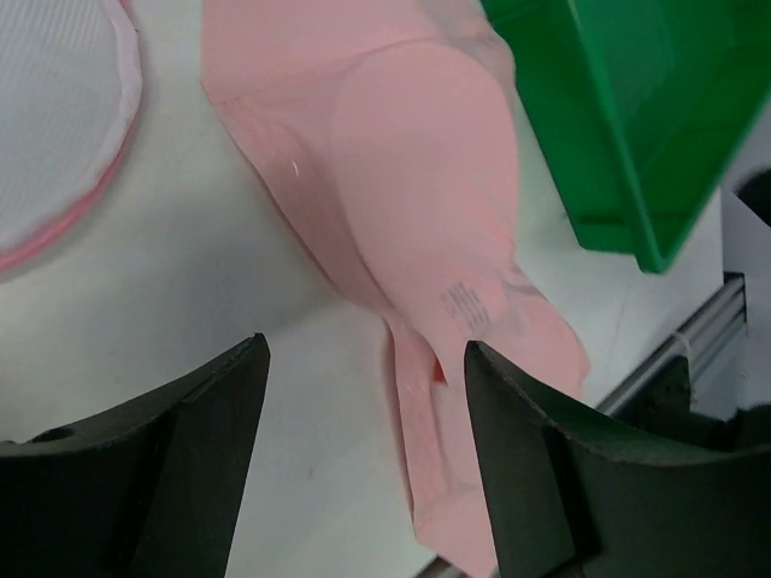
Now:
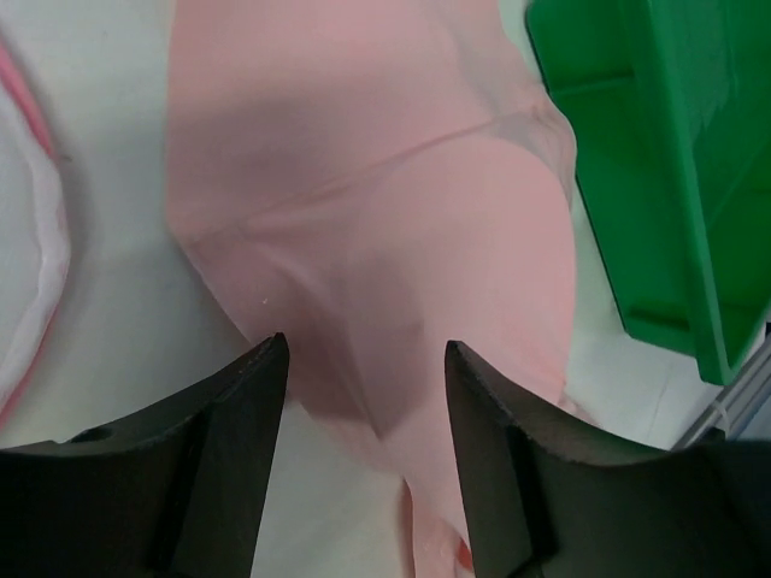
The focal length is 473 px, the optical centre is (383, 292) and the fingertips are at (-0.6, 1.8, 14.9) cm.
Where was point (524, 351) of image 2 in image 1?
[478, 219]
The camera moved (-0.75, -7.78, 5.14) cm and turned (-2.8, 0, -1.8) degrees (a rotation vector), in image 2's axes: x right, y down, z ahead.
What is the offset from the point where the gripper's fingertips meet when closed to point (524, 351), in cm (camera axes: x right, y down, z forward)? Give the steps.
Match in image 1: (478, 219)
Lens distortion: small
Without the rotation = (478, 219) rotated by (2.8, 0, 1.8) degrees = (481, 198)
Parallax in y = 198 − 351 = -153 px
Pixels from centre = 198 − 292 = -94 px
Depth = (focal length × move down − pixels from centre × move ahead) / parallax = (473 × (-7.78) − (-94) × 5.14) / (-153) = (-3679.94 − (-483.16)) / (-153) = -3196.78 / (-153) = 20.9 cm
Right of the camera = (x − centre x) × depth / focal length = (524 − 383) × 20.9 / 473 = 6.2 cm
Down from the camera = (y − centre y) × depth / focal length = (351 − 292) × 20.9 / 473 = 2.6 cm
Offset = (right, down, depth) − fingertips = (6.2, 2.6, 20.9) − (-0.6, 1.8, 14.9) = (6.8, 0.8, 6.0) cm
Would closing now pinch that exact spot? no
